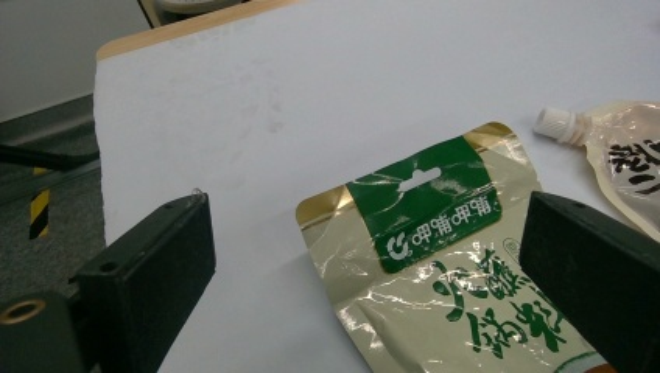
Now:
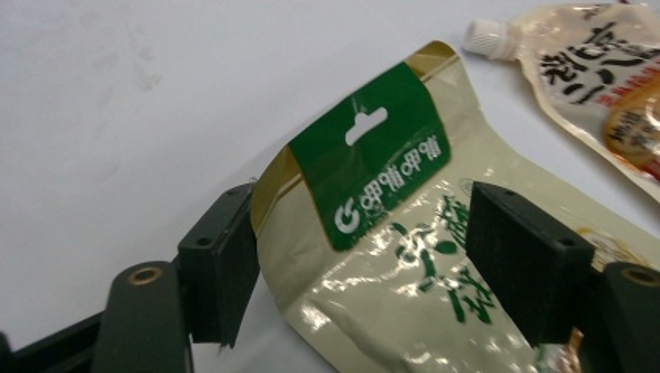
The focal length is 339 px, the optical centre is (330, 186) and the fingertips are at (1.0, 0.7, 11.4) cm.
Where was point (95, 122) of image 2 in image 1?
[235, 149]
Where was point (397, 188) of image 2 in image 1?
[445, 234]
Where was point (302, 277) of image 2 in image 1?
[352, 282]
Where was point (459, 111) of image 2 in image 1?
[514, 179]
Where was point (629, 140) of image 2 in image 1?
out of view
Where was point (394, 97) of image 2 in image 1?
[449, 160]
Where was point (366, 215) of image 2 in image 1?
[414, 249]
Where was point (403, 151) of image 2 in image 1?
[455, 204]
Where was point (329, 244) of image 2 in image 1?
[380, 264]
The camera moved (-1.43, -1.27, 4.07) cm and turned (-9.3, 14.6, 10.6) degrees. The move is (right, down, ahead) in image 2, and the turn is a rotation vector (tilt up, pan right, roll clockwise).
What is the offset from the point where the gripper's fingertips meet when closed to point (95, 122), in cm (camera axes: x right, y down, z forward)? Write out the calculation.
In image 1: (235, 149)
Lens distortion: small, but the shift is too small to rely on once the turn is undone
Depth by eye ≈ 16.5 cm
Right of the camera ≈ -11.6 cm
Down from the camera ≈ -3.2 cm
From the fingertips = (right, down, depth) - fingertips = (-11.6, -3.2, 16.5) - (1.0, 0.7, 11.4) = (-12.6, -3.9, 5.1) cm
If I closed now, would that point be between the fingertips? no
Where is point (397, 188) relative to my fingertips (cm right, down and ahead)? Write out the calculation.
In image 1: (445, 234)
Lens distortion: small
With the camera's turn undone = (445, 234) rotated by (9.3, -14.6, -10.6) degrees = (356, 165)
Parallax in x = 356 - 397 = -41 px
Pixels from centre = 356 - 330 = 26 px
Depth = (focal length × move right - pixels from centre × move ahead) / parallax = (339 × (-1.43) - 26 × 4.07) / (-41) = (-484.77 - 105.82) / (-41) = -590.59 / (-41) = 14.4 cm
Right of the camera = (x - centre x) × depth / focal length = (397 - 330) × 14.4 / 339 = 2.8 cm
Down from the camera = (y - centre y) × depth / focal length = (188 - 186) × 14.4 / 339 = 0.1 cm
From the fingertips = (right, down, depth) - fingertips = (2.8, 0.1, 14.4) - (1.0, 0.7, 11.4) = (1.8, -0.6, 3.0) cm
If I closed now, would that point be between the fingertips? no
